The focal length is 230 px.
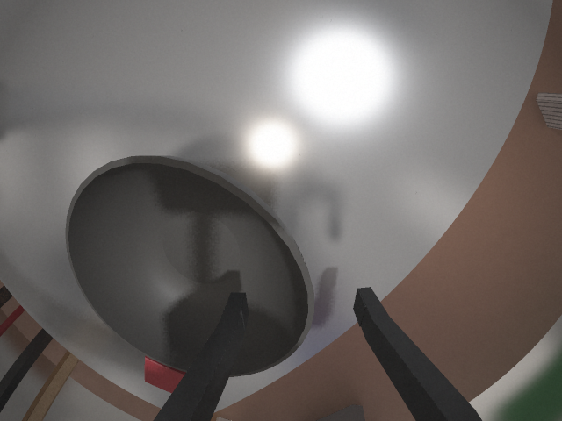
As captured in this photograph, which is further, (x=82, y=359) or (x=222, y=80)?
(x=82, y=359)

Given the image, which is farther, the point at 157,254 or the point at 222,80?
the point at 157,254

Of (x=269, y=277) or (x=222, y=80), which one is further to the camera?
(x=269, y=277)

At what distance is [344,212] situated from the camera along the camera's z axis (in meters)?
0.150

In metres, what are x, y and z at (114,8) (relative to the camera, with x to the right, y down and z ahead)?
(-0.125, -0.153, 0.096)

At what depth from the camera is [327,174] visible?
0.465 feet

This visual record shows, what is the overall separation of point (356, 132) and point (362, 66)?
0.042 metres

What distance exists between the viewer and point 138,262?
0.503ft

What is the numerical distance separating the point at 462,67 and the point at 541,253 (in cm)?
202.0

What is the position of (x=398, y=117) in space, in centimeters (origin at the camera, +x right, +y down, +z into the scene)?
(7.4, -5.8, 12.7)

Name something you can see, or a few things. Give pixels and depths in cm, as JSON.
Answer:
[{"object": "bowl", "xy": [186, 261], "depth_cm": 16.3}]

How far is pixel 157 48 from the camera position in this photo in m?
0.113

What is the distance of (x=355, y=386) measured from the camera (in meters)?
1.347

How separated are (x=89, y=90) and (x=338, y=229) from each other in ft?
0.707

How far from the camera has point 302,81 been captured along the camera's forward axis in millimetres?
122

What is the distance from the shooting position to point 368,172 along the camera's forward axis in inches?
5.52

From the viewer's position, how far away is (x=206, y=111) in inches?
5.09

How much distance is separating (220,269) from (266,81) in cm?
13.1
